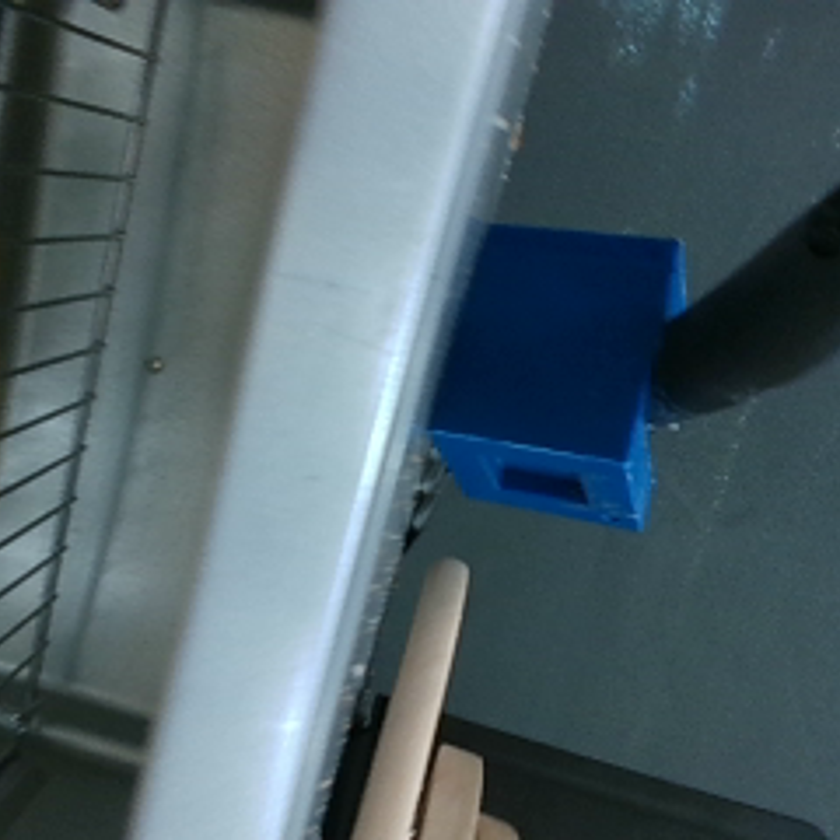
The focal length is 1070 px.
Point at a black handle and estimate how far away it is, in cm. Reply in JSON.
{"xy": [806, 295], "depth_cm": 15.9}
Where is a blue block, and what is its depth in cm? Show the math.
Position in the image: (540, 400)
Edges: (532, 504), (580, 235)
Size in the image = √((580 - 532)² + (504 - 235)²) = 273 px
Actual size ≈ 5.8 cm
Distance = focal length · actual size / size in the image = 1070 · 5.8 / 273 = 22.7 cm
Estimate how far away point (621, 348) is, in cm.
20.8
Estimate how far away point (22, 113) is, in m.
0.361
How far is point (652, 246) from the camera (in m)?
0.214
